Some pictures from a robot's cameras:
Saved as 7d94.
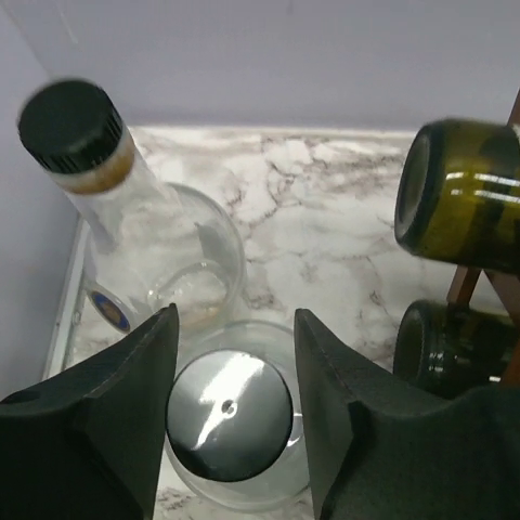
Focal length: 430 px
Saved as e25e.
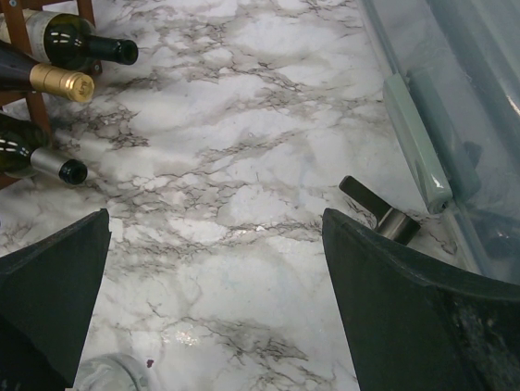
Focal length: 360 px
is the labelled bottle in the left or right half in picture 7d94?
Right
